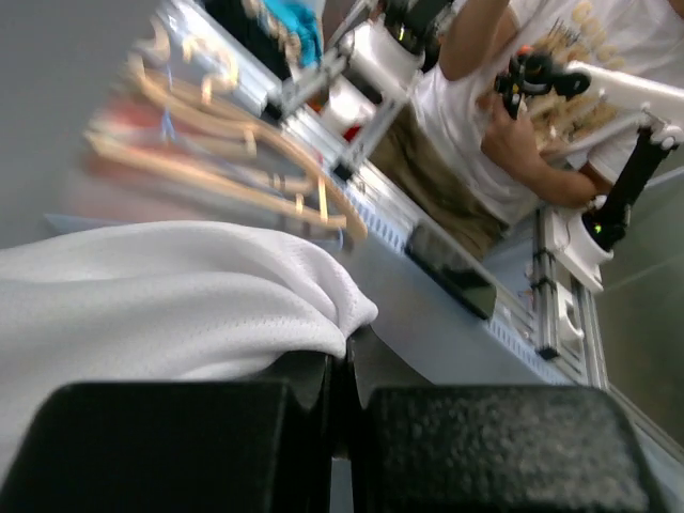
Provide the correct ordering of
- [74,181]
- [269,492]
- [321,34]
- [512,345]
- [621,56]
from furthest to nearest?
[321,34] > [621,56] > [512,345] > [74,181] > [269,492]

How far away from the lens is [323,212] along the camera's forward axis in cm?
48.6

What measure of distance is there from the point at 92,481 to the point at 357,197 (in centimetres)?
55.7

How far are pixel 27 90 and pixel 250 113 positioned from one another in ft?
0.775

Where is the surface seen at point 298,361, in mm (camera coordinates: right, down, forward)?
(-10, 22, 91)

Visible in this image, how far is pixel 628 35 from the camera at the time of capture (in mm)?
747

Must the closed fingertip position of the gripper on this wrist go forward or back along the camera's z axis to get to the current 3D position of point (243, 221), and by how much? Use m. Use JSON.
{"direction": "forward", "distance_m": 0.286}

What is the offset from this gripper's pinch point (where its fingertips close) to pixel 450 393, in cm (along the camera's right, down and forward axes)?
(1.0, -0.7, -11.5)

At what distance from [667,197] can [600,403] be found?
206.1 cm

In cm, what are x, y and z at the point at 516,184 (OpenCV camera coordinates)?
(36.2, -16.0, 88.0)

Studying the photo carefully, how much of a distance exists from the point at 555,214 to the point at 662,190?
1134 mm

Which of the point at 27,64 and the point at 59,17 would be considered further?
the point at 59,17

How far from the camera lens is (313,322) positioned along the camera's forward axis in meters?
0.100

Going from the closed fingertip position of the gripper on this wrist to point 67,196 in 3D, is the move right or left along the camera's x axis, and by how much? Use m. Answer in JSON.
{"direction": "left", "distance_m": 0.225}

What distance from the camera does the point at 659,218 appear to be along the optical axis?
169.4 centimetres

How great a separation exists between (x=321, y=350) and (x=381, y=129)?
61.6cm

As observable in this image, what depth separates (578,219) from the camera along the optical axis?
81.5cm

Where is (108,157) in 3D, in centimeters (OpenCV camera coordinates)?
(-21.6, -9.3, 37.7)

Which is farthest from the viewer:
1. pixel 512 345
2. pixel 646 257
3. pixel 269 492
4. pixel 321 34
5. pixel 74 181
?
pixel 646 257

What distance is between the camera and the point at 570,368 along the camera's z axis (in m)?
0.681

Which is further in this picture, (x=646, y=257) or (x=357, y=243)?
(x=646, y=257)

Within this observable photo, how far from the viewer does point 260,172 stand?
48.3 centimetres

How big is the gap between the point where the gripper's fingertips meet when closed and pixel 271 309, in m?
0.052

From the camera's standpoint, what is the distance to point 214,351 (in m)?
0.099

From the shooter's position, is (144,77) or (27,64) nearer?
(27,64)

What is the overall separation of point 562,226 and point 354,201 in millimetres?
514

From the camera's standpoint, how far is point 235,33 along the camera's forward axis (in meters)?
1.223
